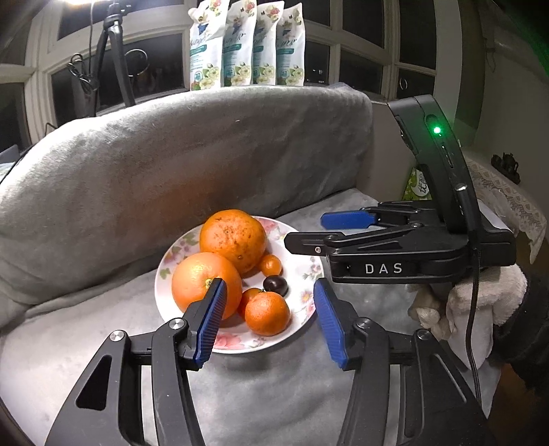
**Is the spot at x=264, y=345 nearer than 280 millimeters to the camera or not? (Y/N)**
Y

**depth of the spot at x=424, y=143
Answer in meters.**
Its depth is about 0.084 meters.

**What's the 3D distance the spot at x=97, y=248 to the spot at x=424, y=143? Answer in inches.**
Just about 11.8 inches.

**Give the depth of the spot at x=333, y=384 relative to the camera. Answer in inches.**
Depth: 5.5 inches.

